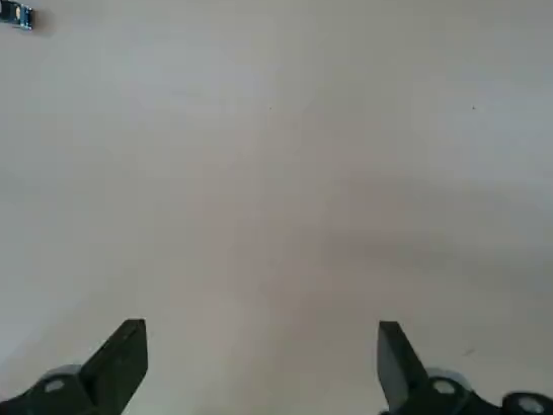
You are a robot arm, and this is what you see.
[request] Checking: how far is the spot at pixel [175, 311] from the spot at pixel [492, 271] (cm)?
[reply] 51.4 cm
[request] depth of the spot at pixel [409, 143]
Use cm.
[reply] I'd estimate 57.9 cm.
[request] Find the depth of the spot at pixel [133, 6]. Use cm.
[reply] Maybe 56.7 cm.
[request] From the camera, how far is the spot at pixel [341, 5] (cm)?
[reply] The camera is 54.8 cm from the spot at pixel [341, 5].
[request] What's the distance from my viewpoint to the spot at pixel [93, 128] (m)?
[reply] The spot at pixel [93, 128] sits about 0.606 m away.
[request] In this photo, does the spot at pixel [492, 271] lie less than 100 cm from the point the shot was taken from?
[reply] yep
